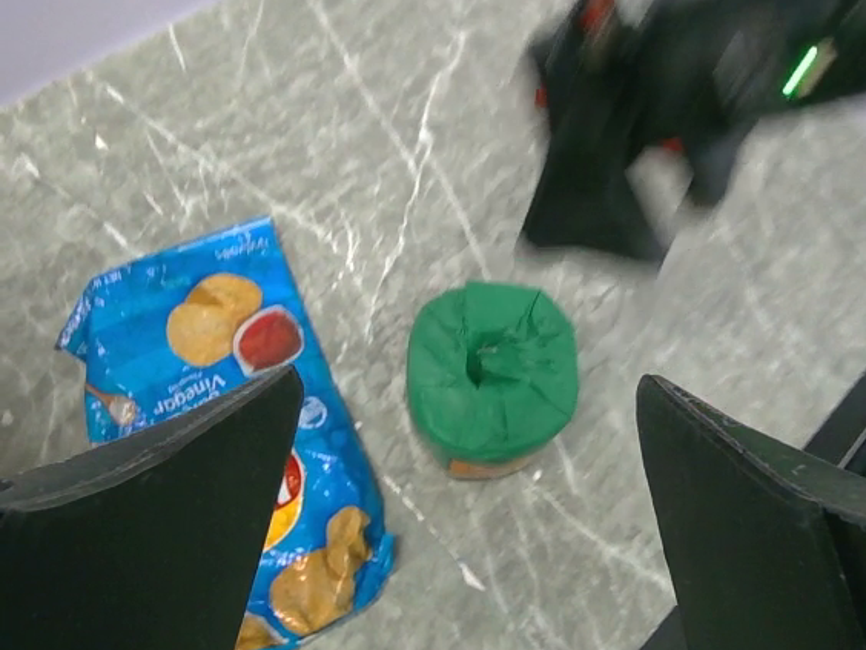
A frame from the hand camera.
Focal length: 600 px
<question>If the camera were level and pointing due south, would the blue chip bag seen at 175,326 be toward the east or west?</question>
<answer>east</answer>
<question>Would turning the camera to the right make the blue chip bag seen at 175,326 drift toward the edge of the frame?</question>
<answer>yes</answer>
